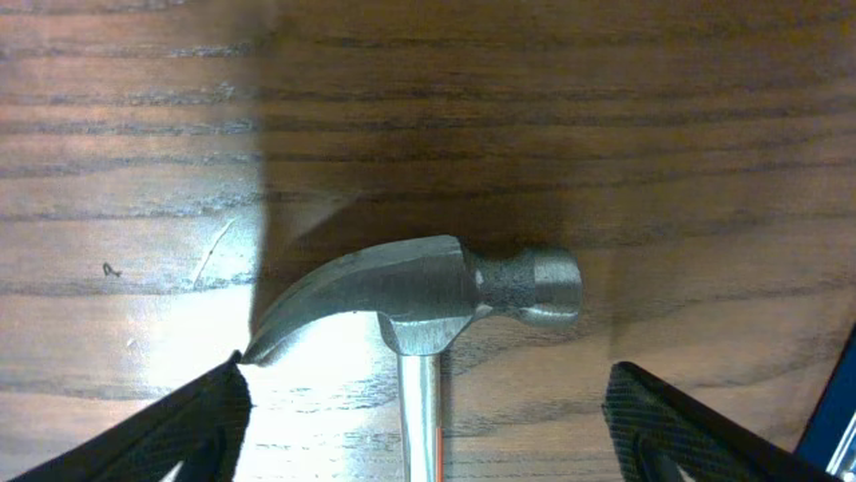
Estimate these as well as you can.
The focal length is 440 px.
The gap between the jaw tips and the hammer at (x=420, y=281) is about 3cm.
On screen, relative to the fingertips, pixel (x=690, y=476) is lower.
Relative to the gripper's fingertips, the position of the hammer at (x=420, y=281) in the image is higher.
